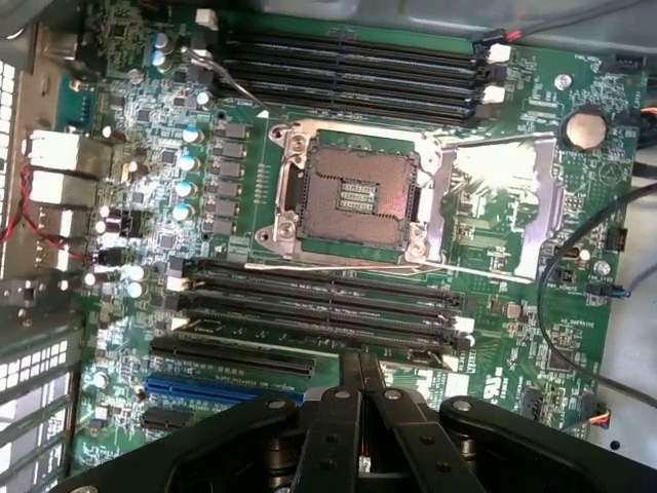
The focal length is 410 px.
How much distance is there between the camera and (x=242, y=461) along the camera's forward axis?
93 mm

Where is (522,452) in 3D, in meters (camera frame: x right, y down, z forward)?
(0.043, 0.044, 0.088)

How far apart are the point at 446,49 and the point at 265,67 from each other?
0.096 metres

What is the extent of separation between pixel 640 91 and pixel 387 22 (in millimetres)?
137

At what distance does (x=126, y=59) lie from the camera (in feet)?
0.724

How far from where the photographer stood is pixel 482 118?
19.7 centimetres

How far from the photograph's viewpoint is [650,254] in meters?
0.210

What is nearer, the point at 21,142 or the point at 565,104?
the point at 21,142

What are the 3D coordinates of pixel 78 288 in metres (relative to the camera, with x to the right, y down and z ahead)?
(-0.140, 0.021, 0.226)

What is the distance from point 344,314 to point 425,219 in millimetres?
67

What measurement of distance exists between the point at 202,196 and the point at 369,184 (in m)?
0.091

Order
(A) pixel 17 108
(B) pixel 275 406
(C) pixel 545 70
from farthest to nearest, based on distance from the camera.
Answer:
(C) pixel 545 70 → (A) pixel 17 108 → (B) pixel 275 406

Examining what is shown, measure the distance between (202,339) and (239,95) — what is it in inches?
5.31

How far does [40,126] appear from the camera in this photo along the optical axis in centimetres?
20.0

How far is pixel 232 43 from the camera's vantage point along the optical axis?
213 millimetres

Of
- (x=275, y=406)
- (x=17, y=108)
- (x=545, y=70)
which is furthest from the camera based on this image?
(x=545, y=70)

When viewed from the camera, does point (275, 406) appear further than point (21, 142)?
No

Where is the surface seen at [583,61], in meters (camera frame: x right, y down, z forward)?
(0.134, -0.100, 0.209)

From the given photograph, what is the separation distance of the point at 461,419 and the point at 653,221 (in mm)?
185

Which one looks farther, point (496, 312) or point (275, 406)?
point (496, 312)

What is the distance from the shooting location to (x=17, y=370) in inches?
7.16

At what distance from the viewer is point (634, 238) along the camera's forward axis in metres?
0.210

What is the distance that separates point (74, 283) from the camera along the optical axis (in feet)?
0.727
